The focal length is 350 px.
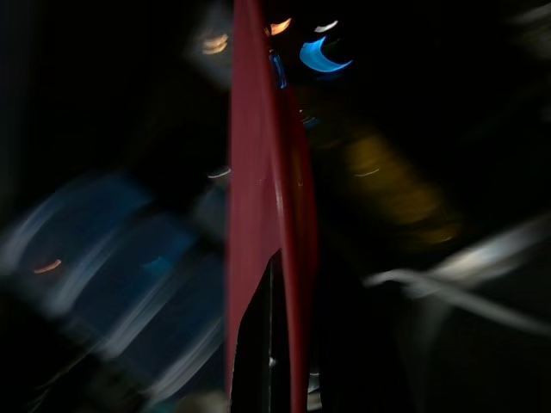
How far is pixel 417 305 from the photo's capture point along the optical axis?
372 millimetres

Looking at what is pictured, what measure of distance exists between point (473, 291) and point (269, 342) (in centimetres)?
34.6

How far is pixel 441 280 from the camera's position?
1.207 ft

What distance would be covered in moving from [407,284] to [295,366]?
1.185ft

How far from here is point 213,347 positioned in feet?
1.62

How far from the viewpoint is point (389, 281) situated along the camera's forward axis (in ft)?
1.34

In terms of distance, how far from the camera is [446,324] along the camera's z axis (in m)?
0.35

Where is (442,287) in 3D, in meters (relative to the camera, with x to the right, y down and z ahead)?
(0.175, 0.098, 0.363)

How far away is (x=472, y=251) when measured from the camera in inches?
13.84

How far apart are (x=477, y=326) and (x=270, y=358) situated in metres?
0.35

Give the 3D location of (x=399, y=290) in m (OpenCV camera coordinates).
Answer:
(0.141, 0.109, 0.395)

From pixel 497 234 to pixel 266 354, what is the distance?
1.132 feet

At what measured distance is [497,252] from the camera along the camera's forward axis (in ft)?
1.09

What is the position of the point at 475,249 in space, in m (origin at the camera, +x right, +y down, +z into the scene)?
(0.201, 0.055, 0.349)

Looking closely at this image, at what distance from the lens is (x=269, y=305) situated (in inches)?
2.99

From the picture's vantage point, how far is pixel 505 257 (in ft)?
1.07
